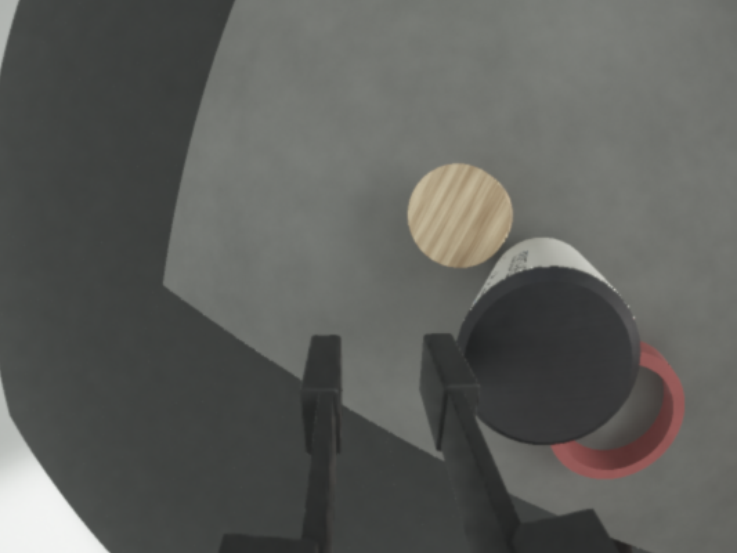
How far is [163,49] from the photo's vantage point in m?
1.241

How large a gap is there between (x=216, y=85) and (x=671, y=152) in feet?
1.139

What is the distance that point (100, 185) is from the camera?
1.534m

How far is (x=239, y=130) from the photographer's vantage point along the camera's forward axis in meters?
0.295

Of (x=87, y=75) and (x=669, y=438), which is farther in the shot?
(x=87, y=75)

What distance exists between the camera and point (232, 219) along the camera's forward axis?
0.312m

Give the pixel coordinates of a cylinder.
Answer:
(459, 214)

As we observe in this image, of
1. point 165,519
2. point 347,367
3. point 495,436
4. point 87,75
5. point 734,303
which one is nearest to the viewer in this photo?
point 734,303

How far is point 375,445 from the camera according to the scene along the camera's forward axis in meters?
1.155

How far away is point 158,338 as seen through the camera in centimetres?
150.6

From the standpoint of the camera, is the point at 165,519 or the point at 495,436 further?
the point at 165,519

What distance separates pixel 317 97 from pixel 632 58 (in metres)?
0.216

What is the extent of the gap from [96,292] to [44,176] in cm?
95.4

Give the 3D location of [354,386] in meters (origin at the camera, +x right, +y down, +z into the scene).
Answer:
(-0.010, 0.084, 0.293)

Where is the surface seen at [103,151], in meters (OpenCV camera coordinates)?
(-1.241, -0.593, 1.491)

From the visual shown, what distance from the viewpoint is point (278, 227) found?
0.968ft

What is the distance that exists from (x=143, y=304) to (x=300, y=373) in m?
1.514

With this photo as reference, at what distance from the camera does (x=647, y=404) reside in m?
0.207

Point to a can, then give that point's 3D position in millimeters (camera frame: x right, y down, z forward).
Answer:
[549, 346], at (58, 22, 116)
